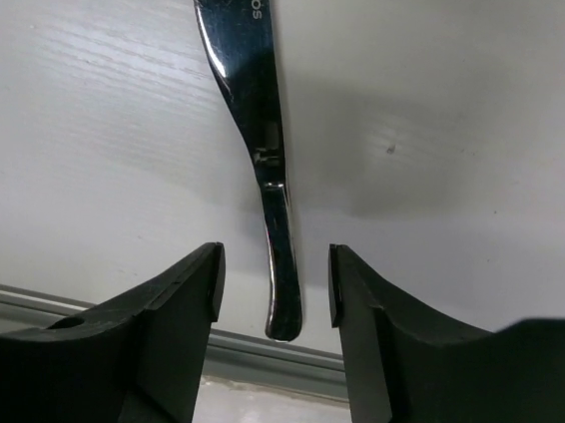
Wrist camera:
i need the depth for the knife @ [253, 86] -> 0.125 m
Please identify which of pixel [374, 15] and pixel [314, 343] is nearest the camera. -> pixel [374, 15]
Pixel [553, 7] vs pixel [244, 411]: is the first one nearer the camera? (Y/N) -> Y
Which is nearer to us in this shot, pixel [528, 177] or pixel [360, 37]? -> pixel [360, 37]
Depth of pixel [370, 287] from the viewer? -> 0.099 m
